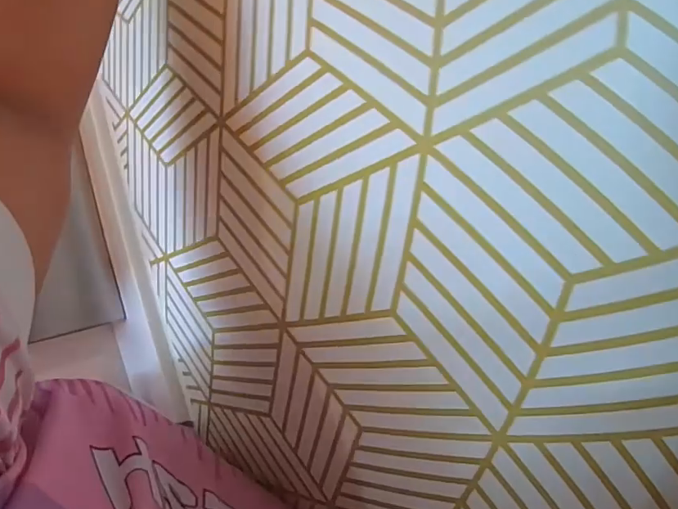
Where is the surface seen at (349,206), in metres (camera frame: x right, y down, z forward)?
(0.004, -0.019, 0.208)

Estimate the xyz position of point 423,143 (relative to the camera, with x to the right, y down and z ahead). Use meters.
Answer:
(0.031, -0.038, 0.174)

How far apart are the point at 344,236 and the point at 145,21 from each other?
20.9 centimetres

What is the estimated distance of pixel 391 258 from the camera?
0.199 meters

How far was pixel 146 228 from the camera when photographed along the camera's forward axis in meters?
0.359

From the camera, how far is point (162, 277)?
0.357 meters

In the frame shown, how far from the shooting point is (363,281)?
21.2 cm

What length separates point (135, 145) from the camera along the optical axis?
0.340 meters

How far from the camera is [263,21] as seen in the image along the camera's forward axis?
0.213 m

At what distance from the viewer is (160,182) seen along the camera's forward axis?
1.067 feet

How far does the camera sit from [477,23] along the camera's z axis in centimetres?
14.5

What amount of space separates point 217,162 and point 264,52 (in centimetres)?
7.5

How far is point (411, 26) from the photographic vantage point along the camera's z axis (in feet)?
0.530

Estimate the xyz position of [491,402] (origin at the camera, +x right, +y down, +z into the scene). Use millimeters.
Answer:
(60, 56, 178)
